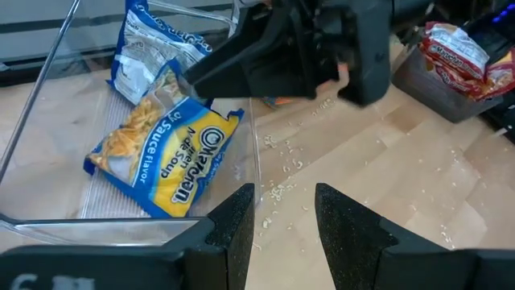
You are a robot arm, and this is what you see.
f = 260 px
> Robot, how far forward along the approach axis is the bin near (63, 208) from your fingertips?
10.0 centimetres from the fingertips.
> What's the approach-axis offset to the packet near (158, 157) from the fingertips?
12.9 centimetres.
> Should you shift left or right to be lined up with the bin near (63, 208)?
Left, as far as I can tell.
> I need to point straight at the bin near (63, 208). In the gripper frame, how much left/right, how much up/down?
In the gripper's frame, pointing the fingers straight at the bin near (63, 208) calls for a shift of 18.6 centimetres left and 7.4 centimetres down.
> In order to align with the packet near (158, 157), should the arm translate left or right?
Looks like left.
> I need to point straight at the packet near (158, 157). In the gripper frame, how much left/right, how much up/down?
The gripper should go 10.6 centimetres left and 3.7 centimetres down.
